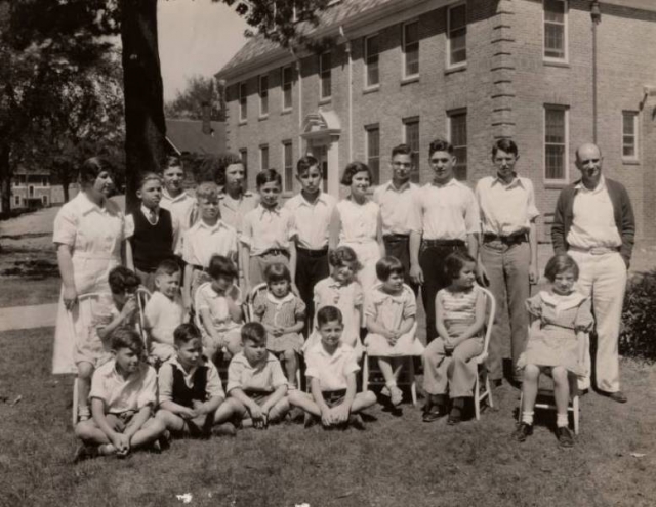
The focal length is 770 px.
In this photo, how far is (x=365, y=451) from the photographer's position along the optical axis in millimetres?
5438

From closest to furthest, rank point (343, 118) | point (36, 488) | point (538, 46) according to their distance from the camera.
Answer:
1. point (36, 488)
2. point (538, 46)
3. point (343, 118)

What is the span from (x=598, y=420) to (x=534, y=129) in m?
16.3

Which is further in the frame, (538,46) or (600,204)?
(538,46)

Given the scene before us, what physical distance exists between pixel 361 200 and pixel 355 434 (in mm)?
2254

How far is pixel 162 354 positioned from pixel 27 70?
1772cm

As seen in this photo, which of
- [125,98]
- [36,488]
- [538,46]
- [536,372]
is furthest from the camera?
[538,46]

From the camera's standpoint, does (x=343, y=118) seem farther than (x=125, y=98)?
Yes

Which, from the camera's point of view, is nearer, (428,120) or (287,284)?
(287,284)

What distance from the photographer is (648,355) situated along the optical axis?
795cm

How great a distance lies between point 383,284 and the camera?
6.61 metres

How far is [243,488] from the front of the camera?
188 inches

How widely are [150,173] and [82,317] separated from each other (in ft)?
4.48

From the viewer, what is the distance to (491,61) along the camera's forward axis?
69.0 feet

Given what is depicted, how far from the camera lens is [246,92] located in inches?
1417

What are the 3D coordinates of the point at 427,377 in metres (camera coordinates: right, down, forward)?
(0.80, 1.00, 6.21)

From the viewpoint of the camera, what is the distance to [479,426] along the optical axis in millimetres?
5930

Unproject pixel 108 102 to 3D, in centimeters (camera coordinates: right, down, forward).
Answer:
(-718, -492, 2525)

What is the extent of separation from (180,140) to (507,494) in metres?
56.1

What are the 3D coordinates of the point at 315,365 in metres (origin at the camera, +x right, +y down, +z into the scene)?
(-0.10, 0.90, 6.25)

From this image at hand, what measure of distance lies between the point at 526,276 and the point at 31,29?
10.9 metres

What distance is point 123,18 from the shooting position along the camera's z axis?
41.2ft

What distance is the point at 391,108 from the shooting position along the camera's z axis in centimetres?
2555
